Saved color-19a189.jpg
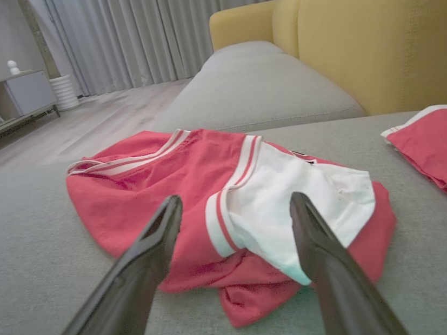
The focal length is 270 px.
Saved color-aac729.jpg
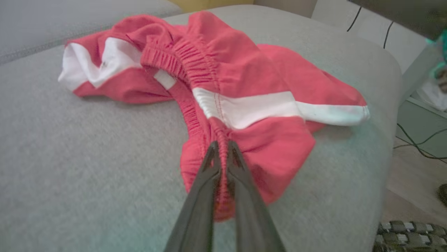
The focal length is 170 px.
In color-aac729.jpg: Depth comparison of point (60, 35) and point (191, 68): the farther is point (60, 35).
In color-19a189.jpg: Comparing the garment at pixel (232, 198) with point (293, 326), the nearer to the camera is point (293, 326).
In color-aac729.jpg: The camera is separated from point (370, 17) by seventy-three centimetres.
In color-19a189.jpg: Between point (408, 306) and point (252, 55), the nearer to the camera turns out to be point (408, 306).
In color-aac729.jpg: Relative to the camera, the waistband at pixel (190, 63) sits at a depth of thirteen centimetres.
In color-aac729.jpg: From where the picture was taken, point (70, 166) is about twelve centimetres away.
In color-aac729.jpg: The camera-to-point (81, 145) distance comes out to thirteen centimetres.
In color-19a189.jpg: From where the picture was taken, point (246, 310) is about seventeen centimetres away.
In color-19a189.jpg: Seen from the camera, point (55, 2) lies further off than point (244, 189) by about three hundred eighteen centimetres.
